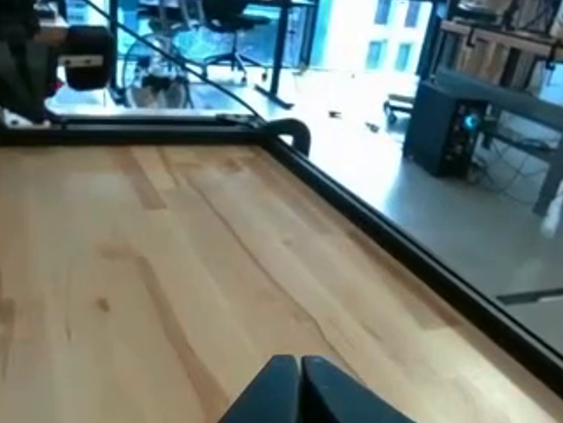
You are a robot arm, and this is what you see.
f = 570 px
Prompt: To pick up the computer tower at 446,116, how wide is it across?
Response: About 0.42 meters across.

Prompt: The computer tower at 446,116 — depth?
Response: Close to 3.38 meters.

